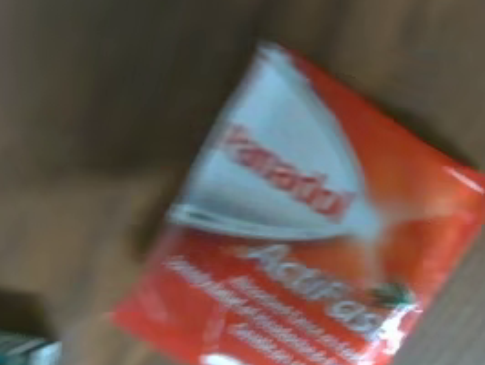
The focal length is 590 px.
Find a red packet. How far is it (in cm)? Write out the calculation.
Location: (314, 271)
Edge pixels: (189, 178), (415, 322)
Apparent size = √((415 − 189)² + (322 − 178)²) = 268 px
Real size ≈ 6.8 cm
Distance = focal length × real size / apparent size = 590 × 6.8 / 268 = 15.0 cm
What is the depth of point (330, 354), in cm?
14.7
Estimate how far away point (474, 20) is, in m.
0.178
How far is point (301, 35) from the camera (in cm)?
18.5
